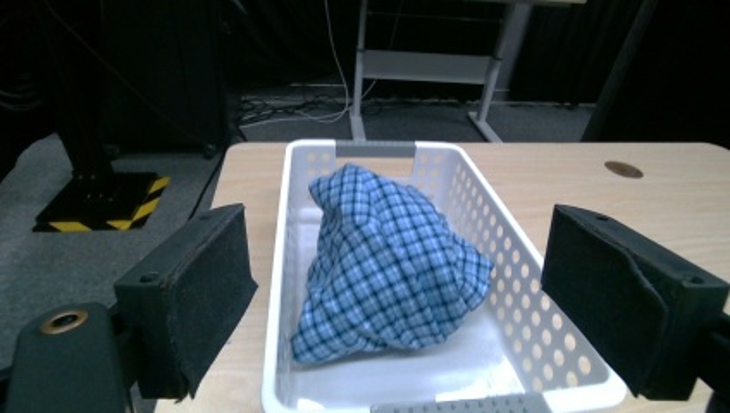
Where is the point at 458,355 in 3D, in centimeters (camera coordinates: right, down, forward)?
(6.7, 10.6, 26.6)

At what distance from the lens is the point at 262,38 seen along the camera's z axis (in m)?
2.075

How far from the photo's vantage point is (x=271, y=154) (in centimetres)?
49.2

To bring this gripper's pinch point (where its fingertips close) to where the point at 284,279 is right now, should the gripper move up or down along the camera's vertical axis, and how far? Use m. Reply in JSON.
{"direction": "down", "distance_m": 0.038}

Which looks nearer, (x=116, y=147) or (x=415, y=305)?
(x=415, y=305)

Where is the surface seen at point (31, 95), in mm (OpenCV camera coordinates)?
(-1036, -347, 1154)

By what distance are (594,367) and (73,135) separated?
4.966ft

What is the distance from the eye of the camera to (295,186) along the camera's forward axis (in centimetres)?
35.7

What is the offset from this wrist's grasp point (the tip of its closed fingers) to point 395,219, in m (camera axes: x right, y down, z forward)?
(0.011, 0.001, 0.141)

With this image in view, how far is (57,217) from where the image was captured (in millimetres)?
1261

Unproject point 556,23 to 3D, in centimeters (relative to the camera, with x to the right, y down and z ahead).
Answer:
(115.9, -110.7, 223.4)

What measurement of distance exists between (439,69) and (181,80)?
50.00 inches

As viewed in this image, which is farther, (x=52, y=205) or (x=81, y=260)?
(x=52, y=205)

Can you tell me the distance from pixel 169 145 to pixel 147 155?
0.388ft

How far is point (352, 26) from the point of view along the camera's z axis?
2045 mm

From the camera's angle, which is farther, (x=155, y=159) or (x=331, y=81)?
(x=331, y=81)

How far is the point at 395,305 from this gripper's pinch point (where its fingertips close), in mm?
120

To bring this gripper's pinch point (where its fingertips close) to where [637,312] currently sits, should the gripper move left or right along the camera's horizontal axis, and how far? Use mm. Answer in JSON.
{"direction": "right", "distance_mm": 42}

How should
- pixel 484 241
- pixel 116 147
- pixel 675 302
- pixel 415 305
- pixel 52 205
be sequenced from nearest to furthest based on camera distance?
pixel 675 302 → pixel 415 305 → pixel 484 241 → pixel 52 205 → pixel 116 147

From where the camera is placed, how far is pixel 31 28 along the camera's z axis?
1.019 m

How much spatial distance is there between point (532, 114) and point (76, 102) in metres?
2.397

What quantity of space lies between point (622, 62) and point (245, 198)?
1.449 metres

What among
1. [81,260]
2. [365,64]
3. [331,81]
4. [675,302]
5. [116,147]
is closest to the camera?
[675,302]

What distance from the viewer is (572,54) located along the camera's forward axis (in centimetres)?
235.4

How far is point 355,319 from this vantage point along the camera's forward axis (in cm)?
22.0

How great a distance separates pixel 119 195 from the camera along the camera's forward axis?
1.383 m

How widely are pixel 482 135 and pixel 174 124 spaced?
1.573 meters
